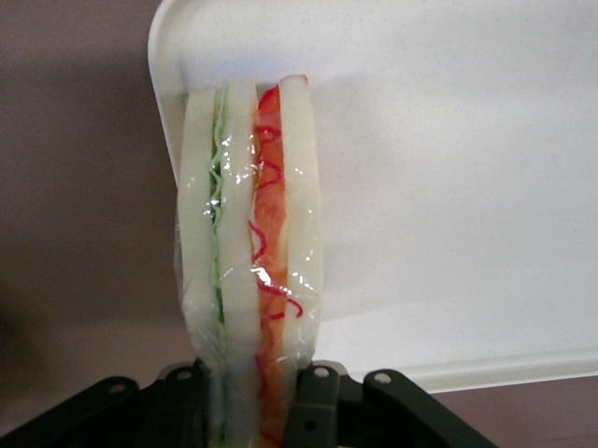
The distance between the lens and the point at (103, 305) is 8.9 inches.
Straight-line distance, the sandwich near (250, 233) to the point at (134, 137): 4.0 inches.
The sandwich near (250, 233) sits 4.5 inches from the camera.
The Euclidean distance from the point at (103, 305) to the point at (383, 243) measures 7.0 inches.
